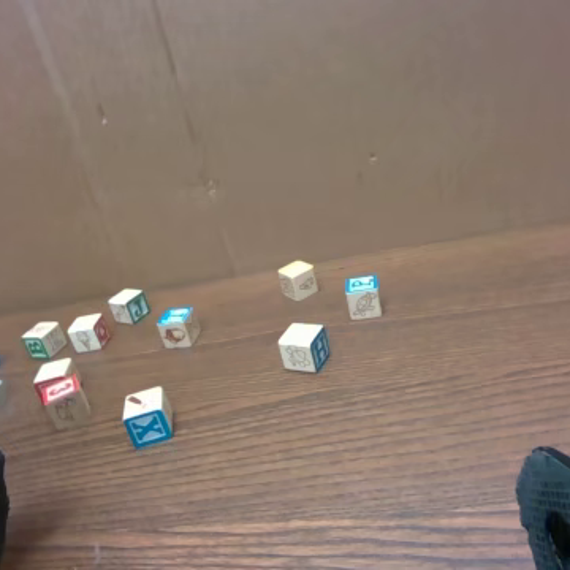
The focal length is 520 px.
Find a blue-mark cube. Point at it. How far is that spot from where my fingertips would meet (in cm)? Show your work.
Where the fingertips would meet: at (273, 471), depth ~ 9.5 cm
Blue-mark cube: at (146, 404), depth ~ 39.8 cm
Ahead = object depth - fingertip depth = 39.8 - 9.5 = 30.3 cm
Right of the fingertips ~ -9.9 cm
Down from the fingertips ~ 5.9 cm
Total distance = sqrt(ahead**2 + right**2 + down**2) = sqrt(30.3**2 + (-9.9)**2 + 5.9**2) = 32.4 cm
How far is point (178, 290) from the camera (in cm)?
65.9
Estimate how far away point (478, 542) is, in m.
0.27
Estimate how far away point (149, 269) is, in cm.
67.5
